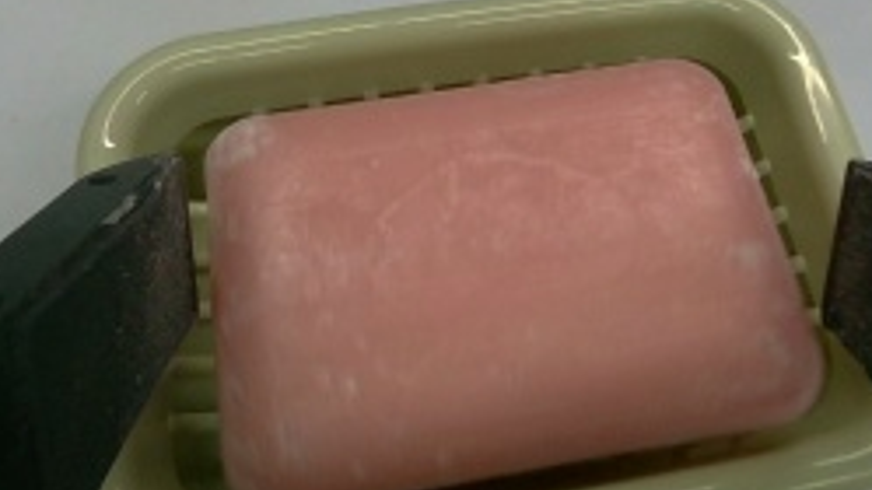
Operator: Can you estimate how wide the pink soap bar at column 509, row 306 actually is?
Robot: Approximately 5.1 cm.
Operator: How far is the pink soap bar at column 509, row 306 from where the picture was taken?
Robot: I'd say 9.6 cm.
